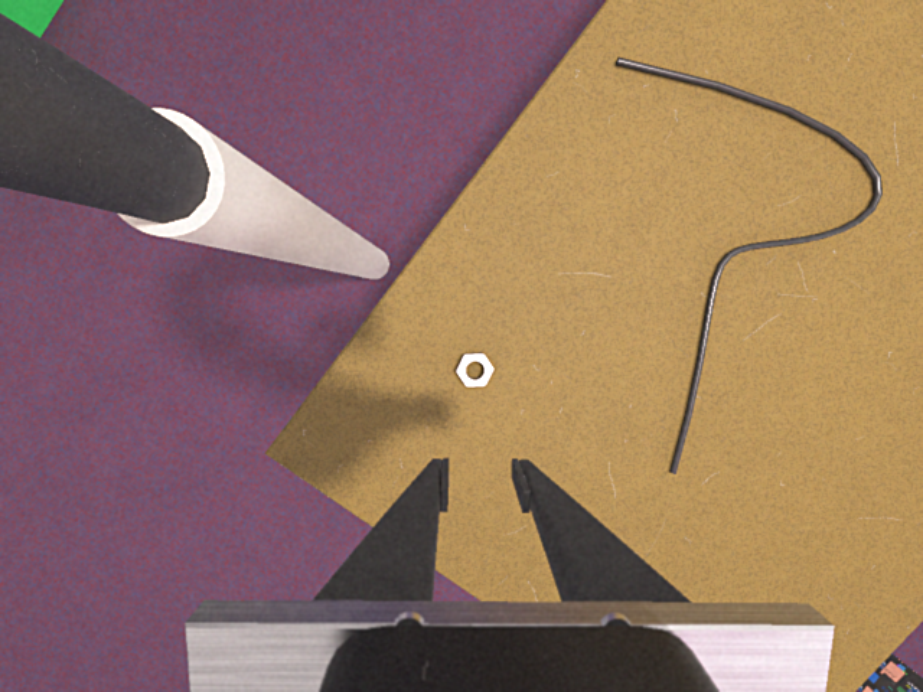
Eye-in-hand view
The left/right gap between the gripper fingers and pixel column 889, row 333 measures thirty-seven centimetres right.
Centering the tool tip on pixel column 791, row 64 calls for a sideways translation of twenty-six centimetres right.
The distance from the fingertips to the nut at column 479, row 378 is eighteen centimetres.
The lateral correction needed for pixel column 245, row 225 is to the left.
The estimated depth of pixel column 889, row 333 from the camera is thirty-five centimetres.
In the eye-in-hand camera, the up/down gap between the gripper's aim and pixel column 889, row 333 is three centimetres up.
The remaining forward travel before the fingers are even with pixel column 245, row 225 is twenty-two centimetres.
